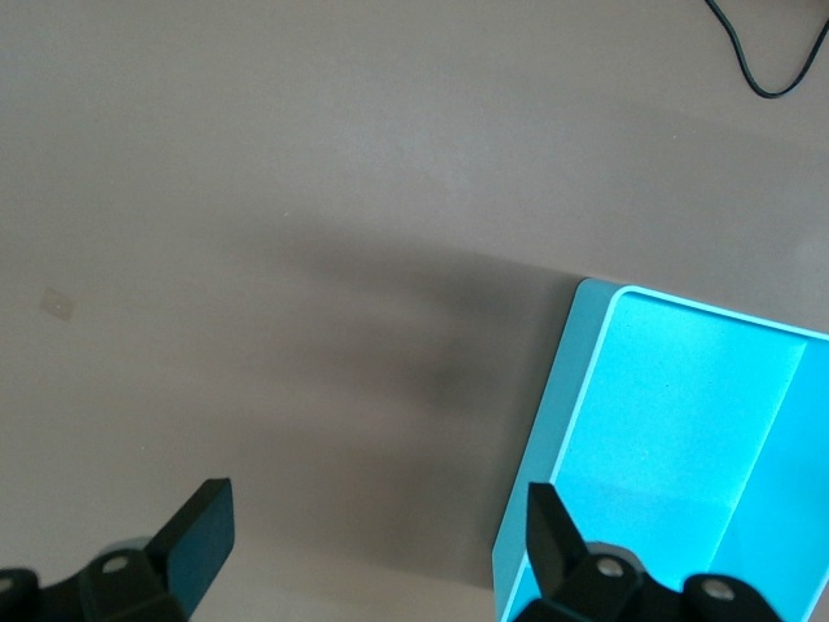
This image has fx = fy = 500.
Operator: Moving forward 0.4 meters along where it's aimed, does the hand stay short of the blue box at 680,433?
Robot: No.
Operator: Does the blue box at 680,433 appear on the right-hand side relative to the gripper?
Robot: Yes.
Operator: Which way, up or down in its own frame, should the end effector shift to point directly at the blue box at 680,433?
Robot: Down.
